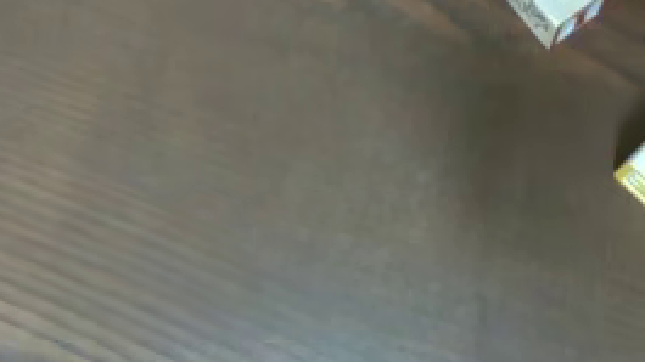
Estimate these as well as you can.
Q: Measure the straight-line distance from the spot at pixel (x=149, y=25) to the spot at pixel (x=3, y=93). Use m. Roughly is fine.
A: 0.07 m.
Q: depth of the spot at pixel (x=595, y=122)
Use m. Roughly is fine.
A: 0.32 m.
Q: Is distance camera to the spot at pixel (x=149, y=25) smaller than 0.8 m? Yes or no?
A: Yes.
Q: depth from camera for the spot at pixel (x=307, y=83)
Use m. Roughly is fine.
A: 0.35 m.
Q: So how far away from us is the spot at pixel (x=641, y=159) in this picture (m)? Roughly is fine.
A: 0.29 m.
